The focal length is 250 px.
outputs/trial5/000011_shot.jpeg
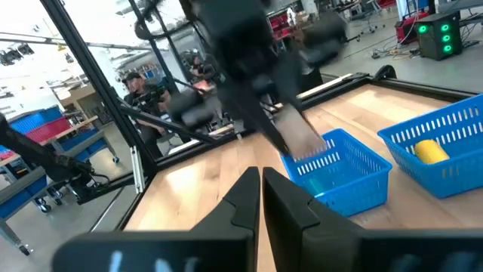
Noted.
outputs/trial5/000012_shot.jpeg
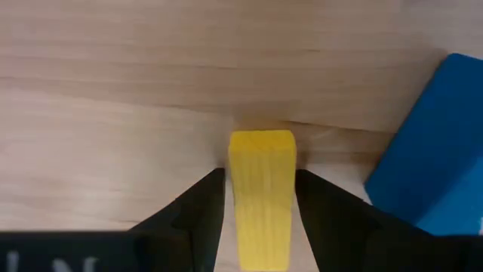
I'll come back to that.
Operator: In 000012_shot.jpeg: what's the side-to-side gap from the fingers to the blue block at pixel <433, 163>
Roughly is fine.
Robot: The sideways correction needed to align the end effector with the blue block at pixel <433, 163> is 2 inches right.
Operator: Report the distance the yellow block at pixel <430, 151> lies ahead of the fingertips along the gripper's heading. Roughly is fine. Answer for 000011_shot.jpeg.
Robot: The approach-axis offset between the TCP and the yellow block at pixel <430, 151> is 8 inches.
